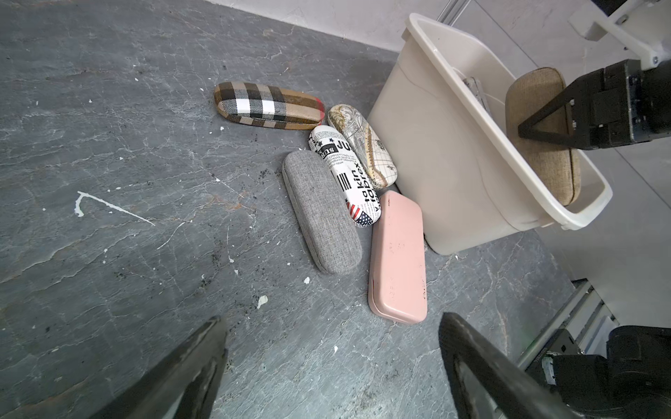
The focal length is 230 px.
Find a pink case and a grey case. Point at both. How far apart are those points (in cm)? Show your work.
Pink case: pixel (397, 282), depth ≈ 28.1 cm
Grey case: pixel (325, 221), depth ≈ 27.3 cm
Gap across the image ≈ 11.1 cm
Depth gap = 28.1 − 27.3 = 0.8 cm
Distance = √(gap across the image² + depth gap²) = √(11.1² + 0.8²) = 11.1 cm
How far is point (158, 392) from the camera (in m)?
0.06
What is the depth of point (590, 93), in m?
0.22
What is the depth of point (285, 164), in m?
0.30
